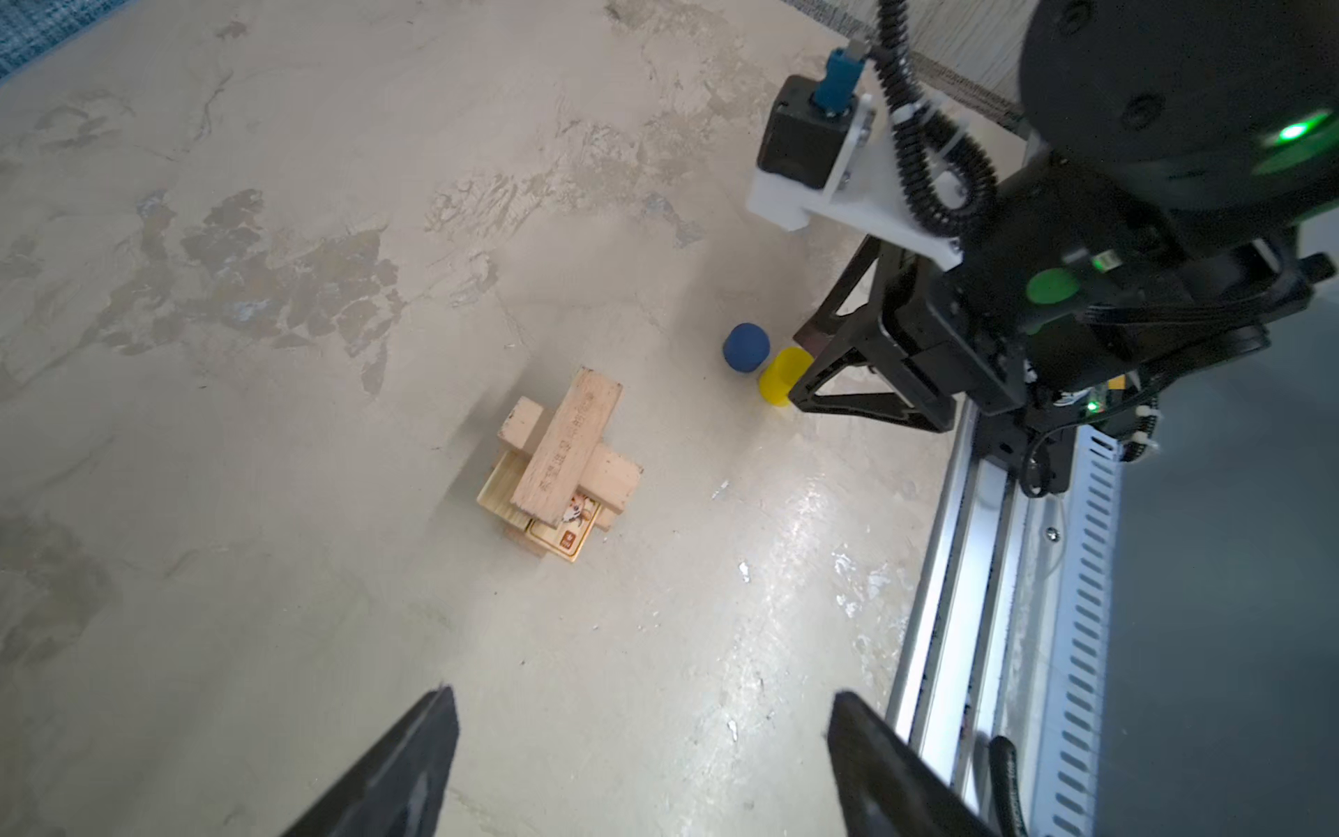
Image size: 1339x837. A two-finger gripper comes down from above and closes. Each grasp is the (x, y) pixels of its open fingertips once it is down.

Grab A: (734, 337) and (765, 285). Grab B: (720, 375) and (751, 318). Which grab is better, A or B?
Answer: B

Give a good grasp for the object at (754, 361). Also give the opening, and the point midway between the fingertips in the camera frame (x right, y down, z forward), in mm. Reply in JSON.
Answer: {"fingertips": [[711, 373], [767, 322]], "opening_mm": 62, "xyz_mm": [71, -38, 344]}

